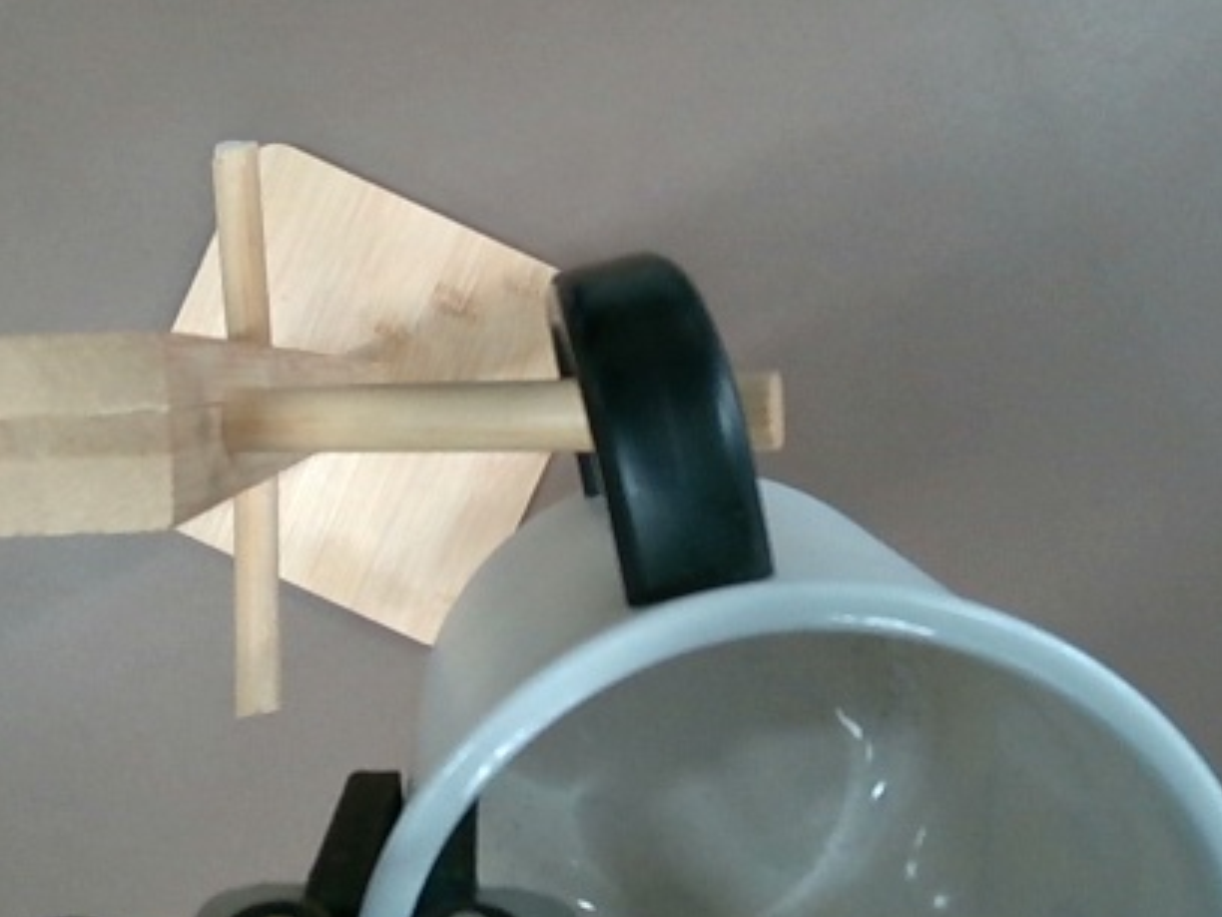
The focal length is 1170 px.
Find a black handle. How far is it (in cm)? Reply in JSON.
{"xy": [666, 430], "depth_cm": 12.0}
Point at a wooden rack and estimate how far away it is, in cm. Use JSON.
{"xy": [226, 430], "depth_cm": 17.0}
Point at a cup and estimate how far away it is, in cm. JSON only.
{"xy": [828, 849], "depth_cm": 18.9}
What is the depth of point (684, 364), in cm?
12.1
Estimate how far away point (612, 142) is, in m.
0.477
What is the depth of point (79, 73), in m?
0.477
